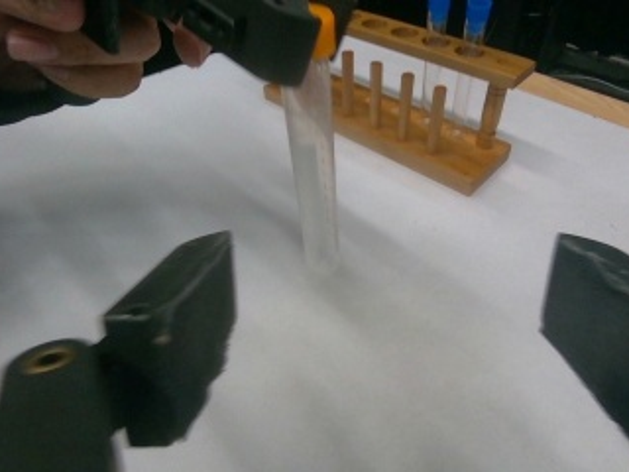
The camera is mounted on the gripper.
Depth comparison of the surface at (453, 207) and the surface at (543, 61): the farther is the surface at (543, 61).
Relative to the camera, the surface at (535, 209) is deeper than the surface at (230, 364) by 7.2 centimetres.
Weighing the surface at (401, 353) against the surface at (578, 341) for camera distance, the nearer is the surface at (578, 341).
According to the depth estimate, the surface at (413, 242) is 29.5 centimetres from the camera.
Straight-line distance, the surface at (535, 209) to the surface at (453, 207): 6.3 centimetres.
